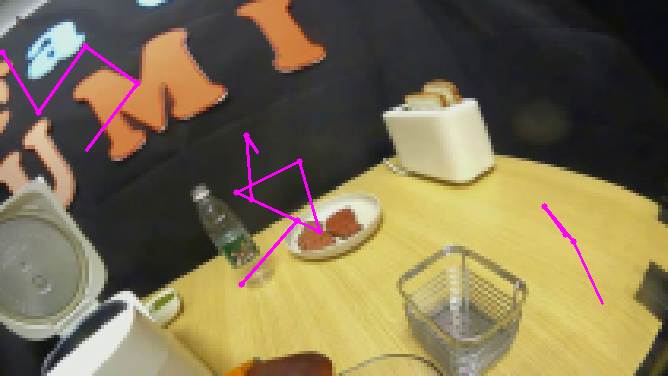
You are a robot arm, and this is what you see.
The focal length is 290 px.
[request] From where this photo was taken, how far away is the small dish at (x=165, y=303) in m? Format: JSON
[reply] {"estimate_m": 0.505}
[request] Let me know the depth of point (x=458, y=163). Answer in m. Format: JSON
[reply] {"estimate_m": 0.474}
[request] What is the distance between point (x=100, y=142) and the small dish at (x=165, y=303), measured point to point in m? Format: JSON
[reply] {"estimate_m": 0.515}
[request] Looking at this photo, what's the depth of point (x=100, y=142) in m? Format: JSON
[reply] {"estimate_m": 0.553}
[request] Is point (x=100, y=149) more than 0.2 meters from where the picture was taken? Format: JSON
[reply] {"estimate": true}
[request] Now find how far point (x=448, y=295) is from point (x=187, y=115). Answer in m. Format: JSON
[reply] {"estimate_m": 0.702}
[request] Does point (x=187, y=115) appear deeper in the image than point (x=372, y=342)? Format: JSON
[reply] {"estimate": true}
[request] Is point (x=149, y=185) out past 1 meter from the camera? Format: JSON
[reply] {"estimate": false}
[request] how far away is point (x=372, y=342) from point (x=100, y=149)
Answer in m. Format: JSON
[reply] {"estimate_m": 0.788}
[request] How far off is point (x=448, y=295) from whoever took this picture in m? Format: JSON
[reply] {"estimate_m": 0.271}
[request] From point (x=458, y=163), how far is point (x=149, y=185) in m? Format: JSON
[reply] {"estimate_m": 0.723}
